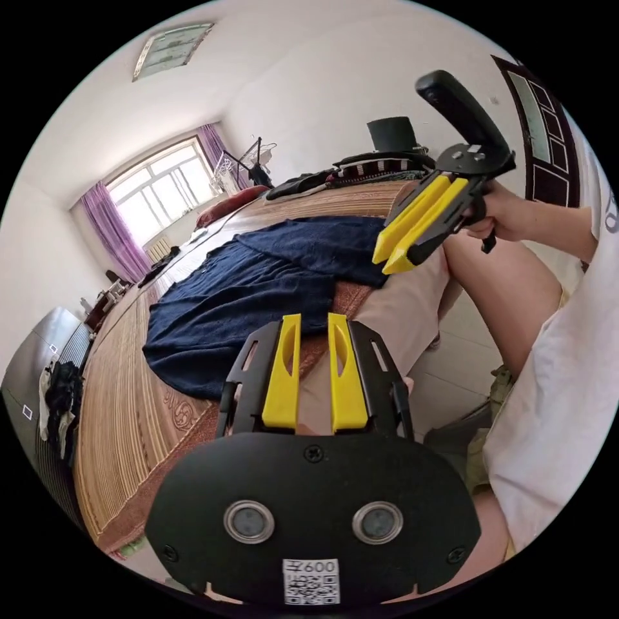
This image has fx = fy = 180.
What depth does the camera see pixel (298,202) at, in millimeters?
788mm from the camera.
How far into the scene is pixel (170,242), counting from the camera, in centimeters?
Roughly 380.8cm.
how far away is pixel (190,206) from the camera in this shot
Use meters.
The depth is 3.963m.
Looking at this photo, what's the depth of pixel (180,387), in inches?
Roughly 9.4in from the viewpoint.
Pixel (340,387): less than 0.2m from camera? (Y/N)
Y
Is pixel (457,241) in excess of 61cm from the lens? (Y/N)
N
